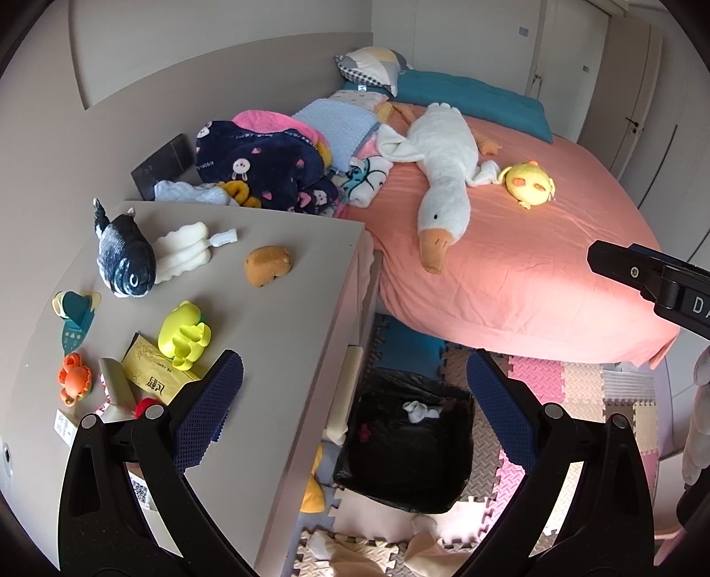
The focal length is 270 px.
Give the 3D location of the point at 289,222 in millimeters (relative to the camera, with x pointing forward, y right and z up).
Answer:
(316, -80, 72)

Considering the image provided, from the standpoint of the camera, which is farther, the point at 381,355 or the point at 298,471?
the point at 381,355

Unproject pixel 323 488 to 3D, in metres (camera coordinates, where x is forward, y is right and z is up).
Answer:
(0.695, -0.106, -0.663)

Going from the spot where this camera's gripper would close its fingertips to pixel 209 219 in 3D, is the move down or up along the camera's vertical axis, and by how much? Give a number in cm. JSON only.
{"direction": "up", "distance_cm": 11.9}

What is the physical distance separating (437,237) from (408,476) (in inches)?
28.26

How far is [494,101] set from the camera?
1.27 meters

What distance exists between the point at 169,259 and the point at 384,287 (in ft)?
2.08

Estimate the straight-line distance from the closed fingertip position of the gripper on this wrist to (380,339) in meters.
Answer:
0.92

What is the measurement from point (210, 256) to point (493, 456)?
101.1 centimetres

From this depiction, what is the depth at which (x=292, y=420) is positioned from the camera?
0.19m

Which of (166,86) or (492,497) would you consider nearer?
(166,86)

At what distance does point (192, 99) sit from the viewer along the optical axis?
465 millimetres

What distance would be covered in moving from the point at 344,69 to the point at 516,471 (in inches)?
82.50

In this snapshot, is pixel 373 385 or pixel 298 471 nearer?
pixel 298 471

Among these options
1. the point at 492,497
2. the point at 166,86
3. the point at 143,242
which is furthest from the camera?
the point at 492,497

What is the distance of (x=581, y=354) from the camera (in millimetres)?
810

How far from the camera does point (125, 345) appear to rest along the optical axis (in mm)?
211

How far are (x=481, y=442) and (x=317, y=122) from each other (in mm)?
1208

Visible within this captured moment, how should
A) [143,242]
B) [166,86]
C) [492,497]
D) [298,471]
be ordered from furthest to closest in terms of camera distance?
[492,497], [166,86], [143,242], [298,471]

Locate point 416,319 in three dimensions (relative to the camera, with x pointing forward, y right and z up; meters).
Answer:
(0.887, 0.197, -0.122)

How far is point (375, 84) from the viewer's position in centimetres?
131.4

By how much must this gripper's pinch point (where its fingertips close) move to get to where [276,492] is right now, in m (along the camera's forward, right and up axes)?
(0.020, -0.058, -0.118)

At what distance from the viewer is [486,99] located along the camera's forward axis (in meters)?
1.28

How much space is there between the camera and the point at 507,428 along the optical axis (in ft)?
0.22

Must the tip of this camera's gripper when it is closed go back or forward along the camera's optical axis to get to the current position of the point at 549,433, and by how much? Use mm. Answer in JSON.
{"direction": "back", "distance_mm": 77}

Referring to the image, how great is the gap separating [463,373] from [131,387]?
3.281 ft

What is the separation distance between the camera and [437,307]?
0.82m
